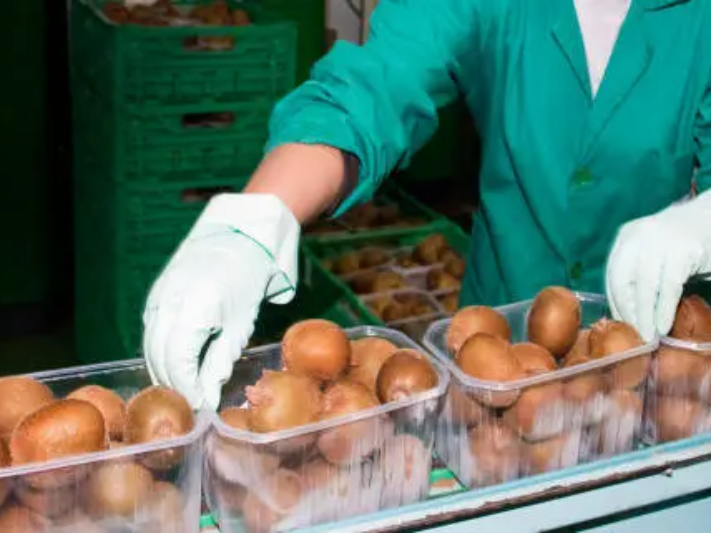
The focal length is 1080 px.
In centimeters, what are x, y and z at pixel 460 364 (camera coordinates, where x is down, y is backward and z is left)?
(10, -113, -11)

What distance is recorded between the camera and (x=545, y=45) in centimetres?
170

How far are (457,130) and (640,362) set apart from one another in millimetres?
3430

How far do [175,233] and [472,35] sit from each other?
1.85 meters

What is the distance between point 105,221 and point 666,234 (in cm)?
243

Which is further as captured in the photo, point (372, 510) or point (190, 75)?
point (190, 75)

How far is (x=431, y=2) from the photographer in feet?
5.37

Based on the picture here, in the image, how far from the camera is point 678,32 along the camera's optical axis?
5.52 feet

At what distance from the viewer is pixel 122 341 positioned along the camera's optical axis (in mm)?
3358

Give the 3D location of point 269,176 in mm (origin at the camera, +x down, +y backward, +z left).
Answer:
(-115, -1393, 110)

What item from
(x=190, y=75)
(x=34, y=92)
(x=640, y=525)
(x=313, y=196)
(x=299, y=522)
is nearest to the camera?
(x=299, y=522)

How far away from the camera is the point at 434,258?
3.29 metres

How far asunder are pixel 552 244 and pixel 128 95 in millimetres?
1780

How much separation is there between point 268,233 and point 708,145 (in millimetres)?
819

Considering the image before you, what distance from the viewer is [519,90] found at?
1.73 meters

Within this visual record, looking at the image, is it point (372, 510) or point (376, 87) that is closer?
point (372, 510)

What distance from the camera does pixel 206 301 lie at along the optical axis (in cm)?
117

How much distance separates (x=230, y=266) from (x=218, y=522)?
30cm

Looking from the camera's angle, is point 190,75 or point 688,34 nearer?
point 688,34

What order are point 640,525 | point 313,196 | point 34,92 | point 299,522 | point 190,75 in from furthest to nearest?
point 34,92 > point 190,75 > point 313,196 > point 640,525 > point 299,522

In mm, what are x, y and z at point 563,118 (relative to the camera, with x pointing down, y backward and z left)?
(-236, -1726, -332)

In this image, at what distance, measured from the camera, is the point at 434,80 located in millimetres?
1626

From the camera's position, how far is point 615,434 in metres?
1.16
